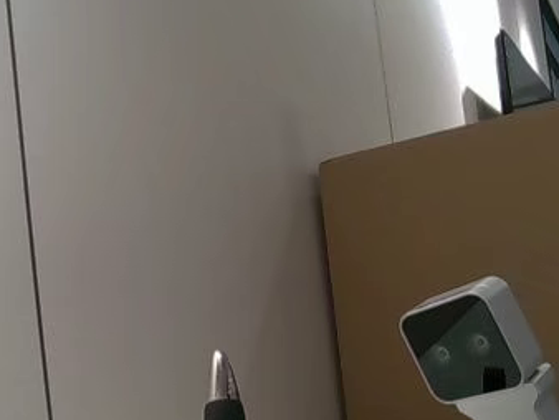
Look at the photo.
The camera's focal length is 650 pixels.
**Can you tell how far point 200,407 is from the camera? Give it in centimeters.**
About 74.3 centimeters

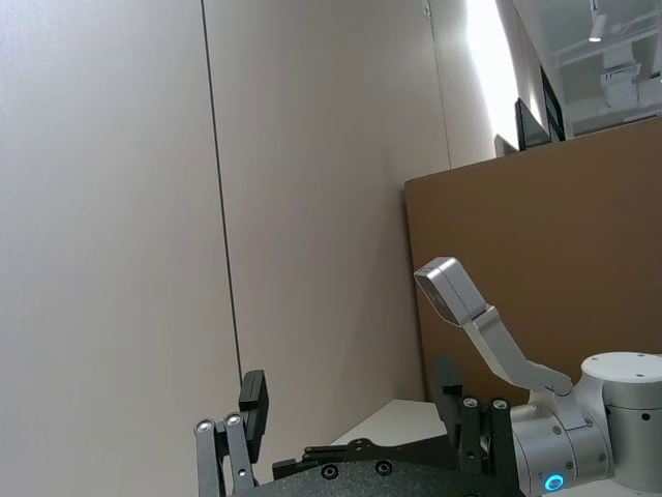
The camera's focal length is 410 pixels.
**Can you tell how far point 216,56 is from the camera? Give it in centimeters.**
About 61.2 centimeters

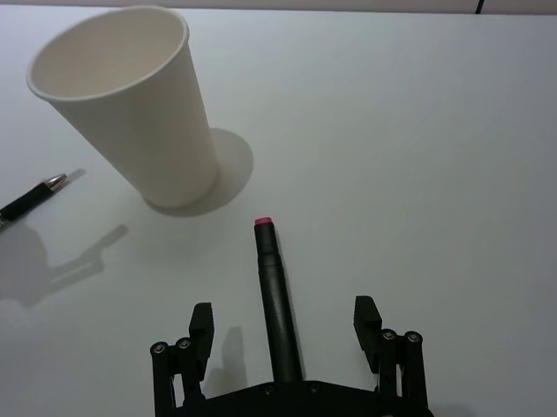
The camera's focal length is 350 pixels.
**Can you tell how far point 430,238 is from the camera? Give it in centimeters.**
About 23.5 centimeters

